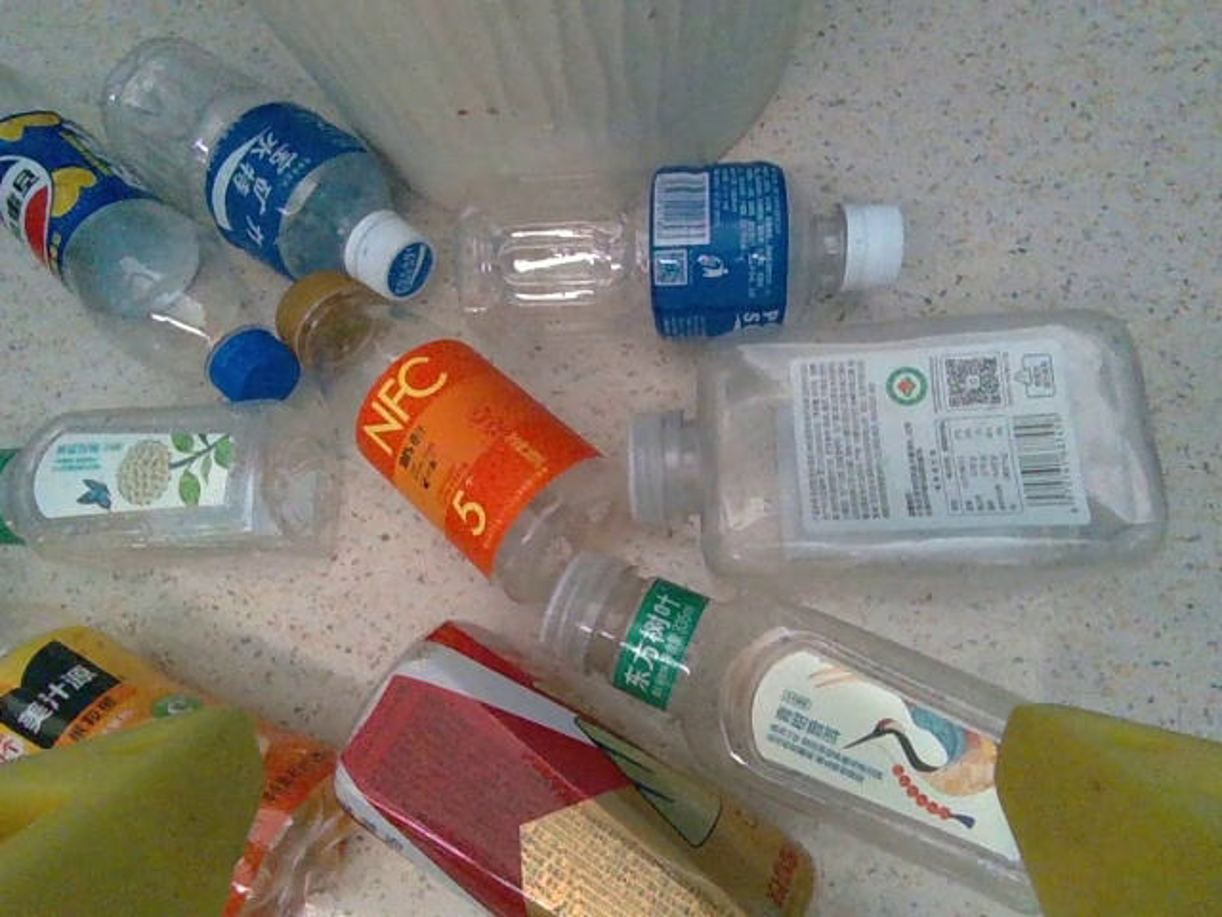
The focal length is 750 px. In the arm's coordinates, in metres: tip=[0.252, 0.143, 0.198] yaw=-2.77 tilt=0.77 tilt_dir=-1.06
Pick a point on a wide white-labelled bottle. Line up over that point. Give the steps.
Wide white-labelled bottle: at (978, 440)
Where the gripper would land: (685, 714)
Error right in the picture ≈ 0.095 m
Error up in the picture ≈ 0.081 m
Picture right, in the arm's axes = (cos(yaw), sin(yaw)) = (cos(-2.77), sin(-2.77)) = (-0.932, -0.363)
Picture up, in the arm's axes = (-sin(yaw), cos(yaw)) = (0.363, -0.932)
Move = error right × picture right + error up × picture up = 0.095 × (-0.932, -0.363) + 0.081 × (0.363, -0.932) = (-0.059, -0.110) m
New position = tip + move = (0.252, 0.143) + (-0.059, -0.110) = (0.193, 0.033) m
Length of the move = √((-0.059)² + (-0.110)²) = 0.125 m
Lined up before the move (within 0.02 m)? 0.125 ≥ 0.02, so no
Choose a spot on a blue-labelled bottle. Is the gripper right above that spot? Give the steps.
Blue-labelled bottle: at (146, 268)
Where the gripper would land: (685, 714)
Error right in the picture ≈ -0.207 m
Error up in the picture ≈ 0.170 m
Picture right, in the arm's axes = (cos(yaw), sin(yaw)) = (cos(-2.77), sin(-2.77)) = (-0.932, -0.363)
Picture up, in the arm's axes = (-sin(yaw), cos(yaw)) = (0.363, -0.932)
Move = error right × picture right + error up × picture up = -0.207 × (-0.932, -0.363) + 0.170 × (0.363, -0.932) = (0.255, -0.083) m
New position = tip + move = (0.252, 0.143) + (0.255, -0.083) = (0.507, 0.060) m
Length of the move = √(0.255² + (-0.083)²) = 0.268 m
Lined up (within 0.02 m)? 0.268 ≥ 0.02, so no
